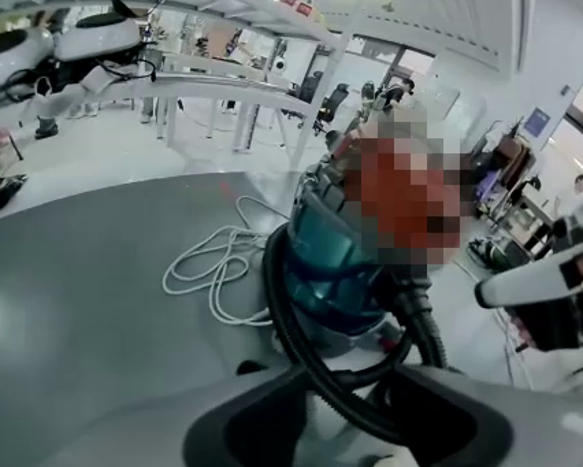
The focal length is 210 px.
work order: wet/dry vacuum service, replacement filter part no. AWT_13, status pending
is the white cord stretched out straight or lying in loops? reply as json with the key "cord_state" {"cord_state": "lying in loops"}
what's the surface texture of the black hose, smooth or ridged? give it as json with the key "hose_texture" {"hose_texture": "ridged"}
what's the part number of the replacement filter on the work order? the replacement filter's part number is AWT_13.
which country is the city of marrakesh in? marrakesh is in morocco.
Looking from the camera, how much further away is the spot at 360,166 than the spot at 457,378? Report lengths in centimetres. Just the number. 22.8
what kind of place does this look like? it looks like a bright indoor lab or workshop with white tables and shelving in the background.
Checking: how far is the hose seen at 341,395 from my camera right now? Report lengths in centimetres. Just the number. 22.1
